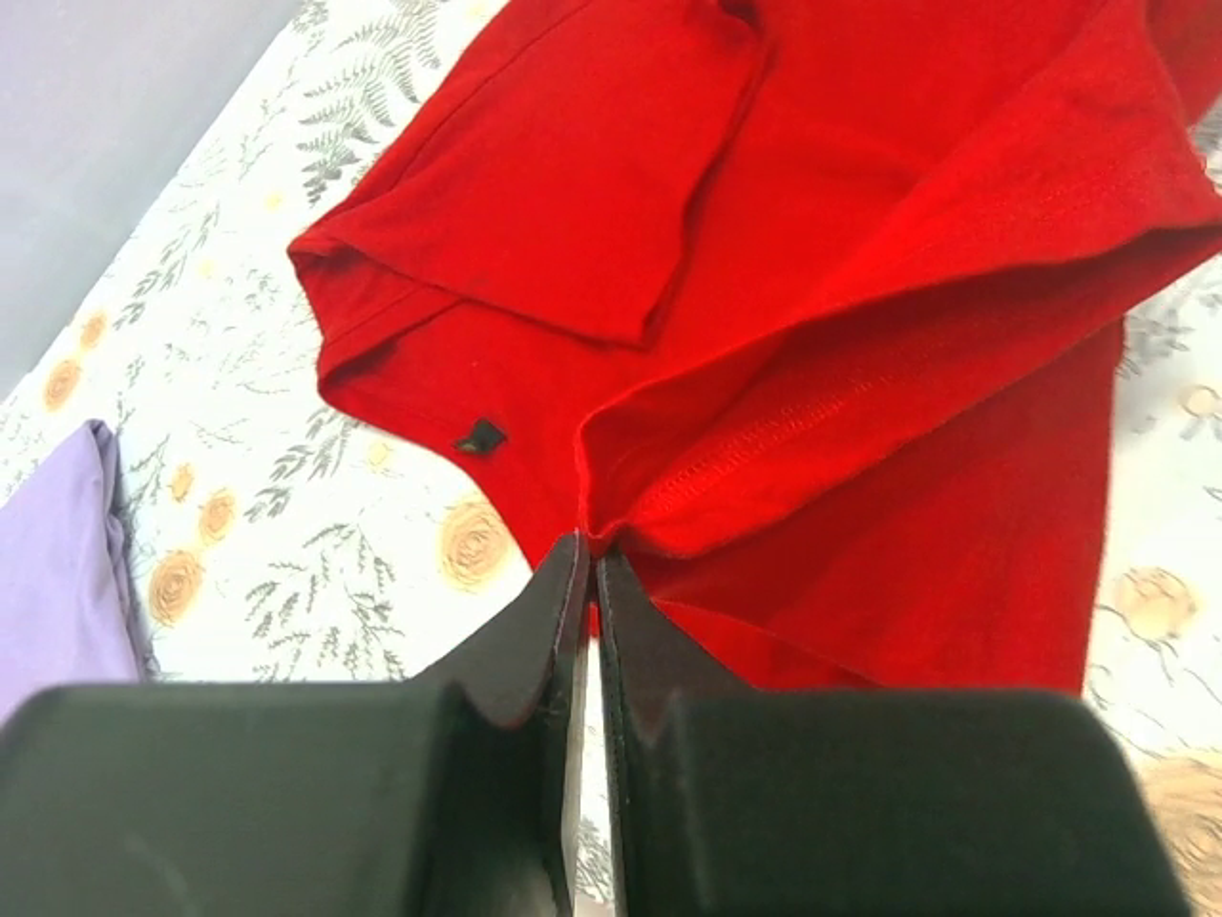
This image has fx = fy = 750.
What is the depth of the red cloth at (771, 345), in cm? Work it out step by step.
Actual span ~ 30.2 cm
Edges: (325, 345), (1119, 345)
Span in pixels = 1119 - 325 = 794 px
Depth = focal length * actual span / span in pixels = 750 * 30.2 / 794 = 28.5 cm
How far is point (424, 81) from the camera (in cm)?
39.3
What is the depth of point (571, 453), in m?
0.283
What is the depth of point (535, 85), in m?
0.341
